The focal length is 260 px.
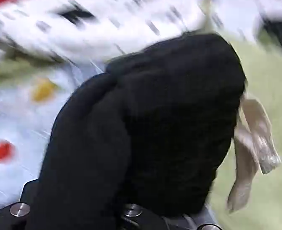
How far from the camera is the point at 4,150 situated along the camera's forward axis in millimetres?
381

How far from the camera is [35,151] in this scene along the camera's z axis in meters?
0.380

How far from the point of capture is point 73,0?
79.1 centimetres

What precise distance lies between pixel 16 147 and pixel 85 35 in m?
0.345

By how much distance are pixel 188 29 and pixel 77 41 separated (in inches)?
12.71

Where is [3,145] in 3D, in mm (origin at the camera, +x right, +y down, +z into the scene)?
(-226, 55, 389)

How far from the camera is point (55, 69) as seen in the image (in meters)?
0.617

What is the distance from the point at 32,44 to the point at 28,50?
0.058 ft

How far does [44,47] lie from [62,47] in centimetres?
4.6

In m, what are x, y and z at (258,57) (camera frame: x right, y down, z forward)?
(0.307, -0.135, 0.609)

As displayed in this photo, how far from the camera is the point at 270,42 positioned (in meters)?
0.646

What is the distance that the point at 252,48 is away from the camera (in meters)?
0.652

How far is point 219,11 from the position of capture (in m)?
0.803

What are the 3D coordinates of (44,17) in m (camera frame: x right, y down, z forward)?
(-0.255, -0.265, 0.633)

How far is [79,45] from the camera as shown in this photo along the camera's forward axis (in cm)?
60.5

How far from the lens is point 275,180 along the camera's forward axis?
0.310 metres

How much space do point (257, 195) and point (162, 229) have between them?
0.270 meters
